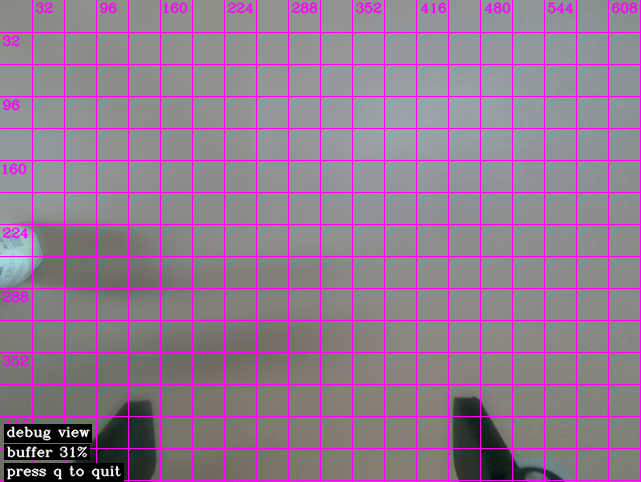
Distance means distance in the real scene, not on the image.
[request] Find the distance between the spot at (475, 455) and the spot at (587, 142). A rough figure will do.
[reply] Approximately 552 millimetres.
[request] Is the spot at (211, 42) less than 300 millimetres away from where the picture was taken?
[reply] no
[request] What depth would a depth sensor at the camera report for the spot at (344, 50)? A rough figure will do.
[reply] Estimated at 576 millimetres.
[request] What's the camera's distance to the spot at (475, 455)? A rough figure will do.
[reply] Close to 124 millimetres.
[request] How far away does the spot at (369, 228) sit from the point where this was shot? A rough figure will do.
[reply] It's roughly 599 millimetres from the lens.
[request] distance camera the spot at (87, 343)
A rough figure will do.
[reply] Its depth is about 633 millimetres.
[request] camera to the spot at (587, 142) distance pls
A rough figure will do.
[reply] 575 millimetres from the camera.
